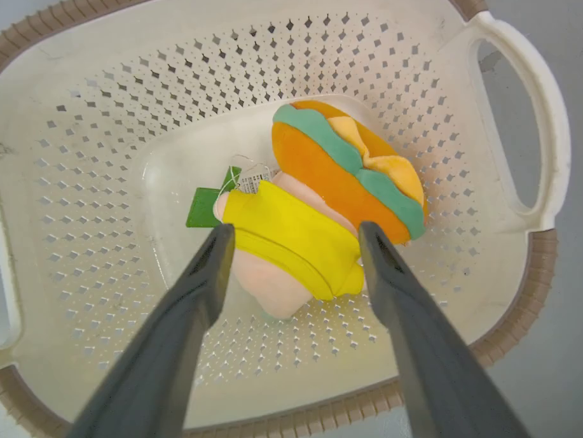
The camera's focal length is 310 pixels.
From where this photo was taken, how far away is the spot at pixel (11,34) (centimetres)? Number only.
16.1

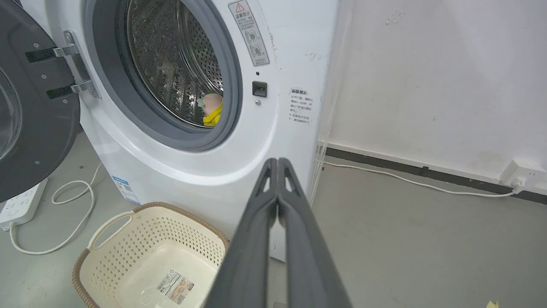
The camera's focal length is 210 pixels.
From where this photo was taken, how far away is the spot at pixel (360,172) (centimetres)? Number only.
86.8

